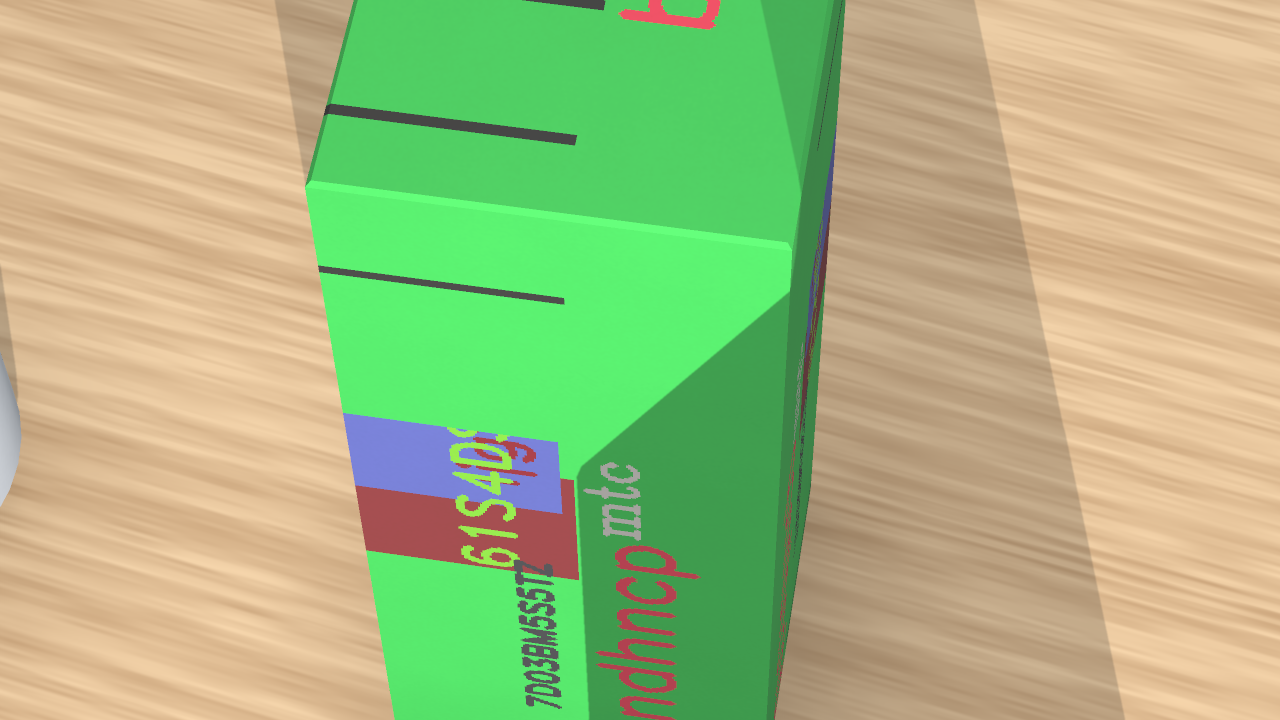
Question: Need depth of the surface at (x=796, y=586) from the camera. Roughly is fine. Spell it out.
Answer: Sixty-six centimetres.

Question: How far apart, point to point, are the surface at (x=721, y=559) and the surface at (x=514, y=336)? Roughly is fine. Spell it out.
Answer: Seven centimetres.

Question: What depth would a depth sensor at the camera report for the surface at (x=223, y=152)? Roughly is fine. Spell it out.
Answer: Seventy-one centimetres.

Question: Between the surface at (x=319, y=631) and the surface at (x=223, y=152), how far is it? Roughly is fine. Spell it out.
Answer: Twelve centimetres.

Question: What is the distance between the camera and the surface at (x=514, y=336)? Roughly is fine. Spell it out.
Answer: Fifty centimetres.

